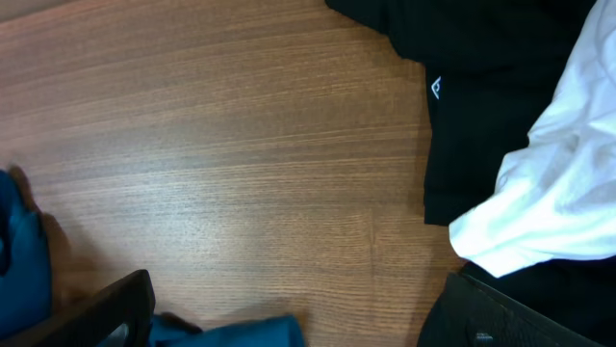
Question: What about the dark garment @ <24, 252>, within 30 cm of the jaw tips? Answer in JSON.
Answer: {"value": false}

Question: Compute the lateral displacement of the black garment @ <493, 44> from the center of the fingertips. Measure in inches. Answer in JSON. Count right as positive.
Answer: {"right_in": 5.2}

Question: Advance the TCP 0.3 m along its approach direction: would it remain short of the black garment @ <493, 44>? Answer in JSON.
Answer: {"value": false}

